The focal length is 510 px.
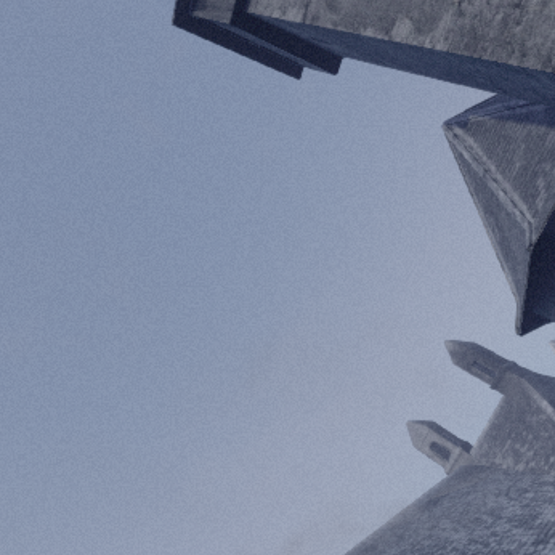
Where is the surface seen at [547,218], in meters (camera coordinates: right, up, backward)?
(5.46, 1.06, -10.86)

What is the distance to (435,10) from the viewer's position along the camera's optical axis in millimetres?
8852

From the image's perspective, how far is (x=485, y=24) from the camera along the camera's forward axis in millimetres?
8331

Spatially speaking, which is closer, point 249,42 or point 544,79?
point 544,79

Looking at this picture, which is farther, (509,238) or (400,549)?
(400,549)

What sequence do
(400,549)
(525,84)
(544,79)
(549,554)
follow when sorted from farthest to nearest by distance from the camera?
(400,549) > (549,554) > (525,84) > (544,79)

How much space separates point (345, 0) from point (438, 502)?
21088 millimetres

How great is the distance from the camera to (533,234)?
11251 millimetres

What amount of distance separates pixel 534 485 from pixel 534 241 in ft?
49.5

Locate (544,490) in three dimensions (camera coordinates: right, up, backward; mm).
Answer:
(10891, -8781, -20182)

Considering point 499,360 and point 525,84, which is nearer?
point 525,84

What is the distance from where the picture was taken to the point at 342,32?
10248mm

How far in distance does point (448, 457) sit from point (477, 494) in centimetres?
760

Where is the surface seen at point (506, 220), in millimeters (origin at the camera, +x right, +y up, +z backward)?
(5552, 1245, -13038)

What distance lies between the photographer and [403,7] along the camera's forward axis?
9.22m

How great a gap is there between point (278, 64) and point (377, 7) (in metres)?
5.76

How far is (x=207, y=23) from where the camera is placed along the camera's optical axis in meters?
12.9

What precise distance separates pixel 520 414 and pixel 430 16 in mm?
22173

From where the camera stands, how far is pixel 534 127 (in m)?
12.3

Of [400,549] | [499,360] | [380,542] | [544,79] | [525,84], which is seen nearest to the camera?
[544,79]

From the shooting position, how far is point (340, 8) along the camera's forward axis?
1005cm

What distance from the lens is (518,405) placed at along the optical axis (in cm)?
2582

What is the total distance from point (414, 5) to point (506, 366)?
72.8 ft
